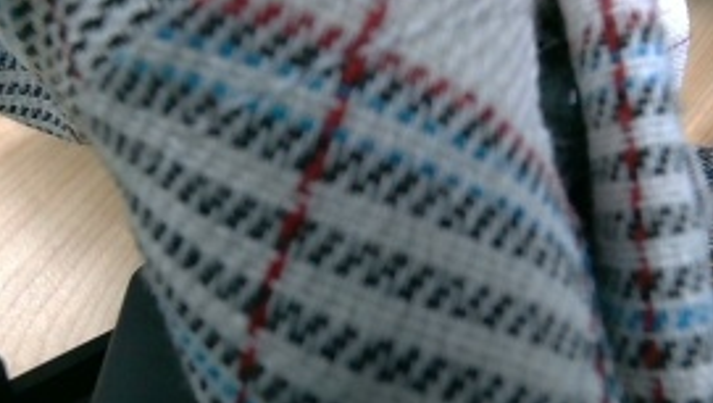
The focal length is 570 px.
- the surface at (711,9) range from camera (millimetres): 269
- distance camera to the surface at (343,159) (millimetres): 47
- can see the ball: No.
- cloth visible: Yes.
